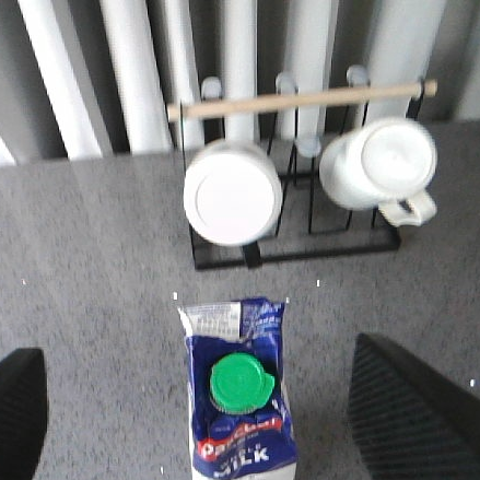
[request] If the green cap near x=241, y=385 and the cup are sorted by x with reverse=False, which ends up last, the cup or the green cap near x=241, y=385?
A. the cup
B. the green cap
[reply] A. the cup
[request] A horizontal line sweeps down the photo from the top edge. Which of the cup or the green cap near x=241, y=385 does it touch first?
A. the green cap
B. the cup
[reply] B. the cup
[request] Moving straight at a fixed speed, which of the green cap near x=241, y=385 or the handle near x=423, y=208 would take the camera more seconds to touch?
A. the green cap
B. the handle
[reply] B. the handle
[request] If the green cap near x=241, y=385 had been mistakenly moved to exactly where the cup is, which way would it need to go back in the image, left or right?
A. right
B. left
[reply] B. left
